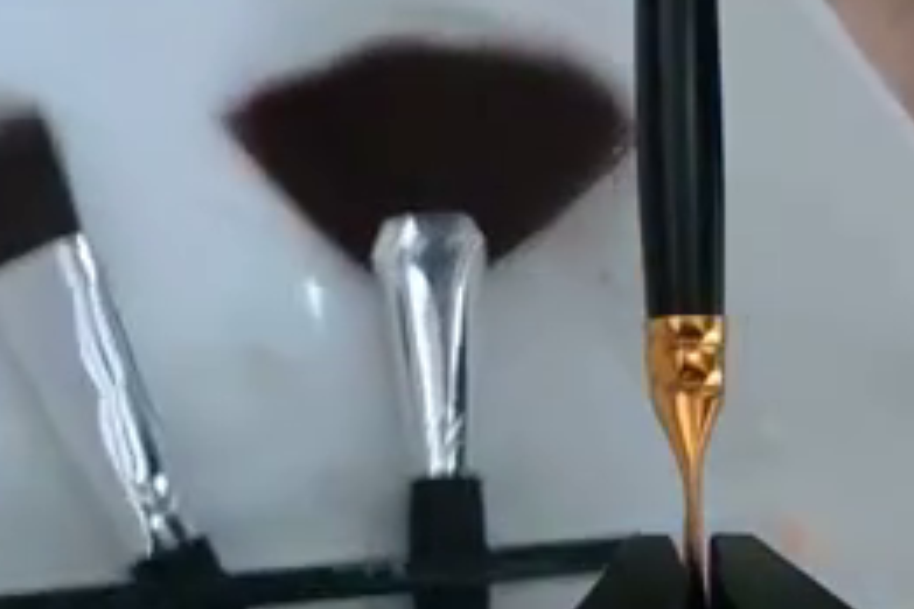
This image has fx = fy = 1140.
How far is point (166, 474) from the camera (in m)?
0.17
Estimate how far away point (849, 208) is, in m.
0.18
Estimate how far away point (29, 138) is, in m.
0.17
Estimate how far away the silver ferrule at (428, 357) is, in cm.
19.8
